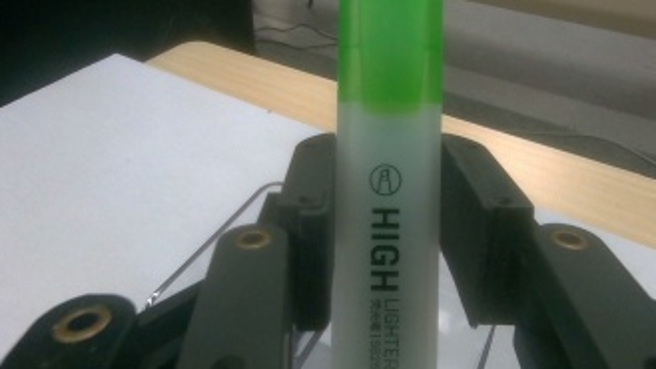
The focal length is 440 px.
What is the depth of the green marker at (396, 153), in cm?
8.2
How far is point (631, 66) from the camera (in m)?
1.787
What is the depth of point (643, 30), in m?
1.267
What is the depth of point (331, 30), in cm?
200.1
